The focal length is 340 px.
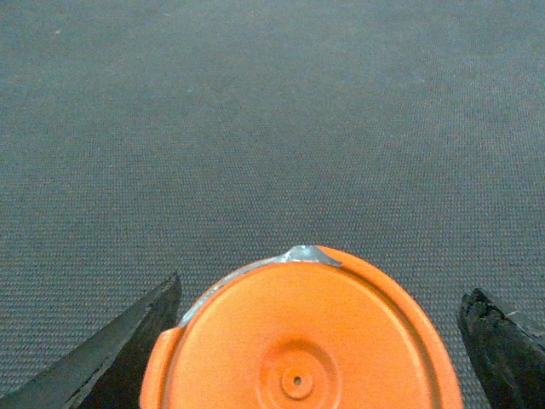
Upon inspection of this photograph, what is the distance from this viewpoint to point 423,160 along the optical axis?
0.184m

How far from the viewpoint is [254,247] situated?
152 mm

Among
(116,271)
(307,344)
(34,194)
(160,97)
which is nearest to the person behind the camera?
(307,344)

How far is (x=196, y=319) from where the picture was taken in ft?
0.232

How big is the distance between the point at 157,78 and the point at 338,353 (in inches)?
9.93

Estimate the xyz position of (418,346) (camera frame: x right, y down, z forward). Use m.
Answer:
(0.027, 0.026, 0.066)

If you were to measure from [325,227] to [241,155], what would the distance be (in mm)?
68

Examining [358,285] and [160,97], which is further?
[160,97]

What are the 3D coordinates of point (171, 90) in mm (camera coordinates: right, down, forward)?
(-76, -87, 244)

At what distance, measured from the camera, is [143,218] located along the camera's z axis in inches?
6.51

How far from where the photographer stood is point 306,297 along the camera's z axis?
7.0cm

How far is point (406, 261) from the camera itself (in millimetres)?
144

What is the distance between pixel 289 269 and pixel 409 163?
0.135 metres

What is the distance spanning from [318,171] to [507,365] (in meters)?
0.122

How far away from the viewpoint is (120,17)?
34.4 centimetres

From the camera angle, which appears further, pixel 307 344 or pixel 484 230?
pixel 484 230

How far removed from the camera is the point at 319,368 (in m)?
0.063

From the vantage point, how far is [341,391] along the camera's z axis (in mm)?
61

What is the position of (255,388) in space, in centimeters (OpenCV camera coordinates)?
(-0.4, 3.2, 6.2)

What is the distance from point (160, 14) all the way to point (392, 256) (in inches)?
13.43

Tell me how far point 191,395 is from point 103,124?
0.671 feet

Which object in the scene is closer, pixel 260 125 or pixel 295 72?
pixel 260 125

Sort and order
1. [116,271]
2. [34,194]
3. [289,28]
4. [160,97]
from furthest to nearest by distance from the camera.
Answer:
1. [289,28]
2. [160,97]
3. [34,194]
4. [116,271]
